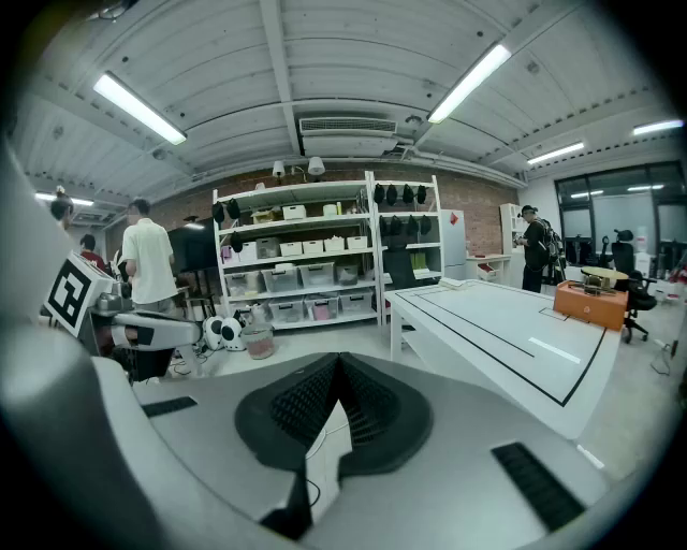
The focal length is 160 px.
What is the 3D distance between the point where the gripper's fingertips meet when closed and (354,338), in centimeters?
188.4

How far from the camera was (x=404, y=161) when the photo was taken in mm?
2404

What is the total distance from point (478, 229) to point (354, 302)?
3.199 meters

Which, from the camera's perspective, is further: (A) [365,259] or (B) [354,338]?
(A) [365,259]

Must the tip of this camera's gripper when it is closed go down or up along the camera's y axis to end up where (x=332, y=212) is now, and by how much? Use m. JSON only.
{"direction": "up", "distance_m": 0.863}

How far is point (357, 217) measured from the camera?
1903 mm

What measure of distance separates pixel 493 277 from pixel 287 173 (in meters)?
3.831

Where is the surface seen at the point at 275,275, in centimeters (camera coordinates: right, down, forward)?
(-79.5, 3.4, 182.4)

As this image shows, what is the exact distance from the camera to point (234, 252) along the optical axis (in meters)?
1.775

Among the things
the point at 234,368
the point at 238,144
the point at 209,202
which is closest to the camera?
the point at 234,368

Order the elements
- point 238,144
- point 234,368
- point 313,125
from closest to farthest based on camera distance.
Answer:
point 234,368 → point 313,125 → point 238,144

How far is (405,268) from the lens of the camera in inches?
67.03

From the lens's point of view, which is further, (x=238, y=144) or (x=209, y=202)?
(x=209, y=202)

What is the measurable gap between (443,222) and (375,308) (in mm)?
1603

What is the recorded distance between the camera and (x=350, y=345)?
5.601 ft

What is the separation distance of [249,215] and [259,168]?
79.7cm

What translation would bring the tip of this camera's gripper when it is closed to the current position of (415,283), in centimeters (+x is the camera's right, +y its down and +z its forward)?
(84.6, 6.7, 165.6)

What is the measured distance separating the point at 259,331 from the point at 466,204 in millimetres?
4275

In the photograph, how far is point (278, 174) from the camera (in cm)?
182.4

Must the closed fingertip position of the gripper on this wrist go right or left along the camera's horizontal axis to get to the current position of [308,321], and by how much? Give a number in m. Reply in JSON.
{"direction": "left", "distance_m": 0.426}

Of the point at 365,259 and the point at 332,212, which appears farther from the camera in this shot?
the point at 365,259

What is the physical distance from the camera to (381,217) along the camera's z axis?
1.918 m

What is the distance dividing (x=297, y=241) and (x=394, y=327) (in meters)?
2.134

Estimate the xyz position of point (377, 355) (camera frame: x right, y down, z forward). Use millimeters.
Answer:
(343, 820, 1489)

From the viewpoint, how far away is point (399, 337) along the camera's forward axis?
77.1cm

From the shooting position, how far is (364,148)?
83.40 inches

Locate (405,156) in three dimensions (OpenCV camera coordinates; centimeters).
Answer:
(106.9, -199.5, 232.4)
